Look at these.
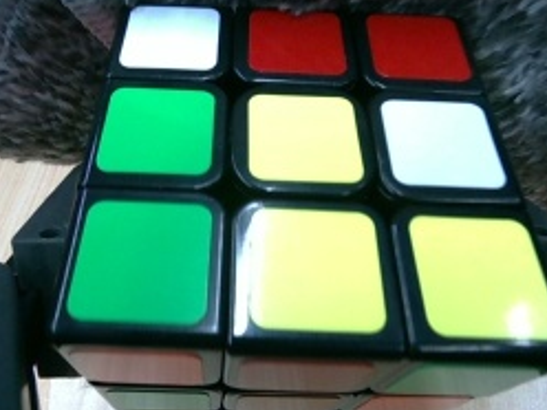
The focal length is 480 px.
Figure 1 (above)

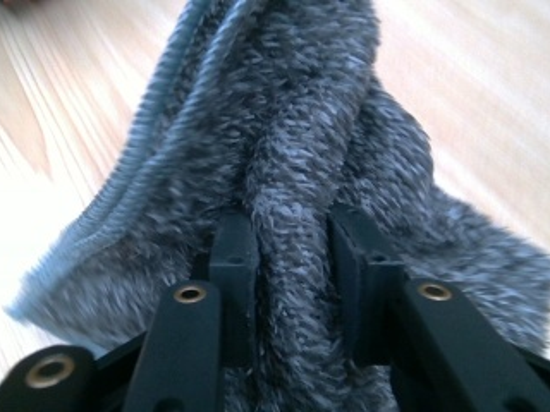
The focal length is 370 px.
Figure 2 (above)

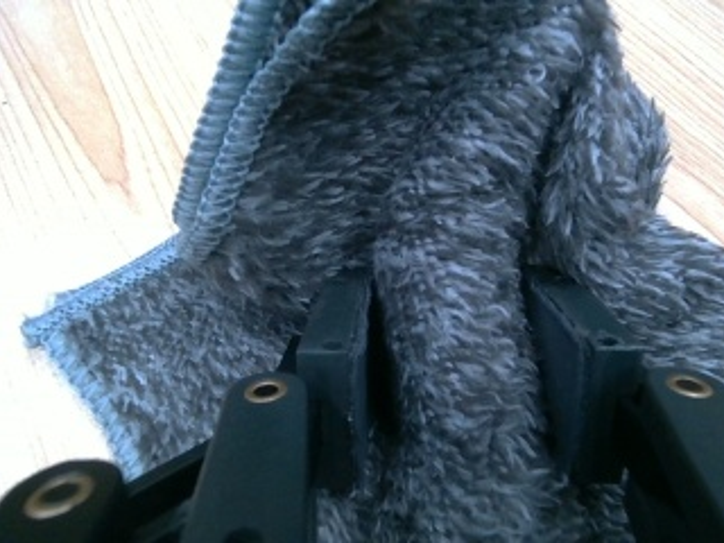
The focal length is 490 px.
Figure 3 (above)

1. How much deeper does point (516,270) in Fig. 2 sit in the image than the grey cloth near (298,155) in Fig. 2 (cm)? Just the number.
2.2
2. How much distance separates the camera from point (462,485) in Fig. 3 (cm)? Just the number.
7.7
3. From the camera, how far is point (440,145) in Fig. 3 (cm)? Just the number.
8.5
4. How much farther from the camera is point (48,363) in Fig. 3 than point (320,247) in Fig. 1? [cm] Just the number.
4.8
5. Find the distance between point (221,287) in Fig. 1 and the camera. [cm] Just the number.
6.2
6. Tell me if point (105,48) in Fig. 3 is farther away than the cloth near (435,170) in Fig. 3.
yep
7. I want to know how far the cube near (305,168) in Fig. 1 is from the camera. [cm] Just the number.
7.2
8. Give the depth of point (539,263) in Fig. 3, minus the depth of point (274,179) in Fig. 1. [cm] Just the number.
2.2
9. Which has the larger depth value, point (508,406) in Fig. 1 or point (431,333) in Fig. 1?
point (508,406) in Fig. 1
